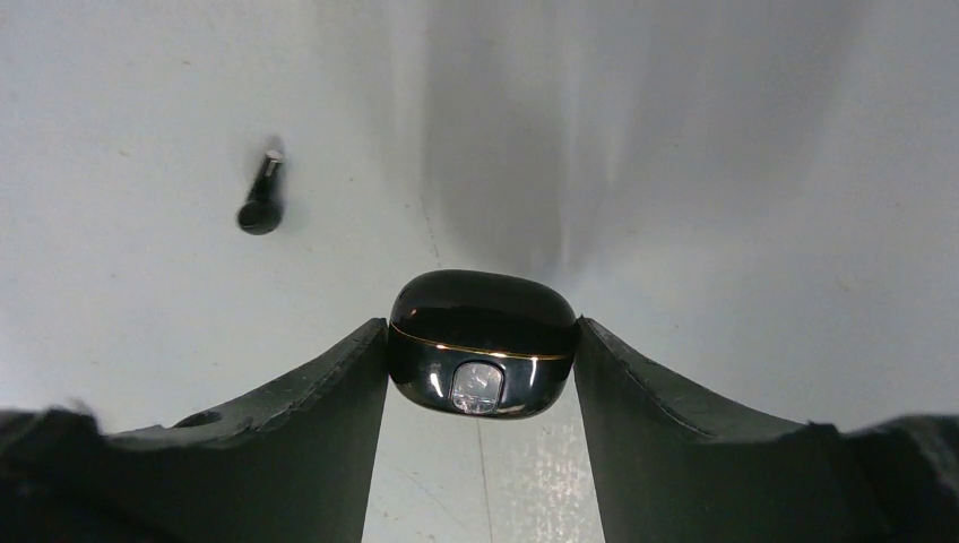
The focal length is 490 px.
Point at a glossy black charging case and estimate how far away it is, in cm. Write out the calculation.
Location: (484, 330)
Edge pixels: (389, 331), (573, 357)
Size in pixels = sqrt((573 - 389)**2 + (357 - 331)**2) = 186 px
Real size ~ 5.1 cm
Depth = focal length * real size / size in pixels = 490 * 5.1 / 186 = 13.4 cm
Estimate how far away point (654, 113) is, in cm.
13.7
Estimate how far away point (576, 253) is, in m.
0.159
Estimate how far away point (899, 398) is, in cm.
14.6
